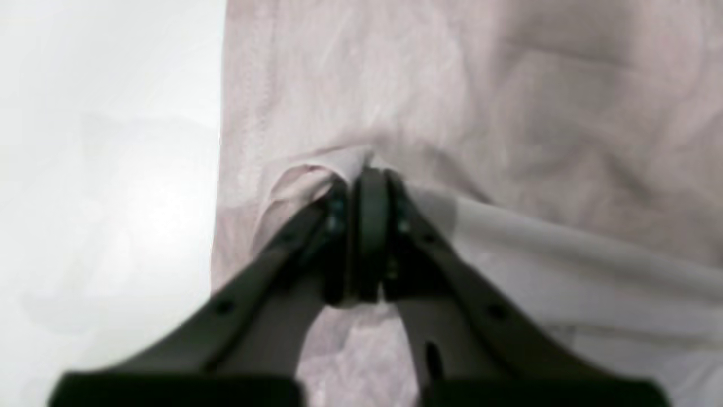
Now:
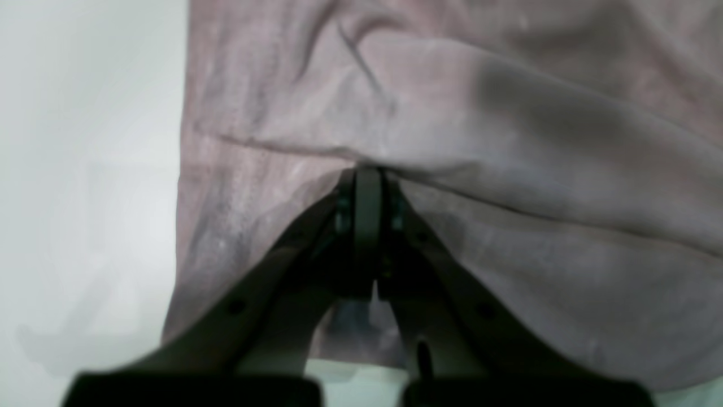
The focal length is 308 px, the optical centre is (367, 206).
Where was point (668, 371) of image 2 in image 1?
out of view
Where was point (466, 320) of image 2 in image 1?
on the gripper
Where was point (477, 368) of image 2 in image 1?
on the gripper
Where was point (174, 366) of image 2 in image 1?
on the gripper
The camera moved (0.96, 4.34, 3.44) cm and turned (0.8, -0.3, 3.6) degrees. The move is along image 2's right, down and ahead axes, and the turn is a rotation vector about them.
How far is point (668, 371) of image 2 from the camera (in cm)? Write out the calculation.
Same point in image 1: out of view, so can't triangulate
Depth by eye ≈ 14.8 cm
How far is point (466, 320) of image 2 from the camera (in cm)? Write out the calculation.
Same point in image 1: it moves with the camera, so can't triangulate
Depth by eye ≈ 6.1 cm
